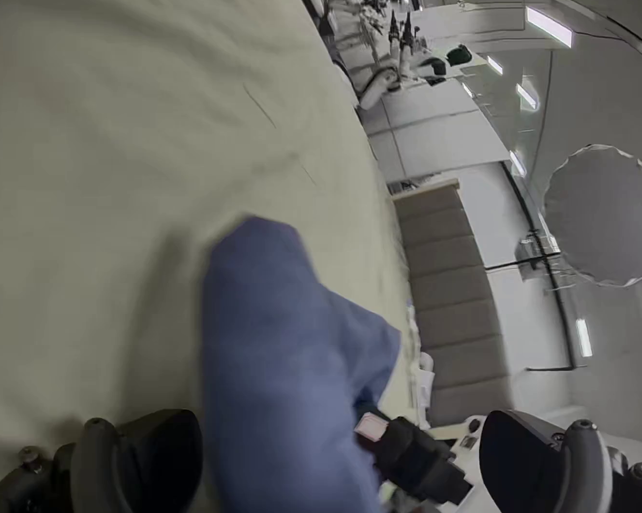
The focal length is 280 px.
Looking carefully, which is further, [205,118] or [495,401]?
[495,401]

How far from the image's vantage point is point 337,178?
42.5 cm

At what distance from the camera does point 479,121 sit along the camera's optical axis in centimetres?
283.7

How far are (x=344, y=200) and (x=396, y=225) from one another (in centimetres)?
85.2

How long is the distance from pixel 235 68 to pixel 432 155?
3.185m

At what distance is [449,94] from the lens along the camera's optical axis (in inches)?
130.35

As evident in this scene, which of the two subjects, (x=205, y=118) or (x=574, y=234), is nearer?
(x=205, y=118)

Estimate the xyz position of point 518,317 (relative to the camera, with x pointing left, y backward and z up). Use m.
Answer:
(-4.873, -5.506, -1.411)

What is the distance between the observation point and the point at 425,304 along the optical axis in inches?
42.36

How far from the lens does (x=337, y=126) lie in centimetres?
54.3

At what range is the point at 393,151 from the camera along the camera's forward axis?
3174 mm

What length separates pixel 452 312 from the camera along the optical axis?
3.308 ft

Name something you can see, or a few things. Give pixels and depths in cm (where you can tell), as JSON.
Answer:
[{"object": "shirt", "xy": [281, 388]}, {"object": "grey panel", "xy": [452, 304], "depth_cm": 102.3}]

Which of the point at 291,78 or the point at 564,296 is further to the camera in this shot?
the point at 564,296

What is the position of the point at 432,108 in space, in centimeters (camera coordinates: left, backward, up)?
(-149.4, -328.6, 210.0)

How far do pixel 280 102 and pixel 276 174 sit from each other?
108 millimetres

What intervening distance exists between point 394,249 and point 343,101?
511 mm

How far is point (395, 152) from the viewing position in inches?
124.31
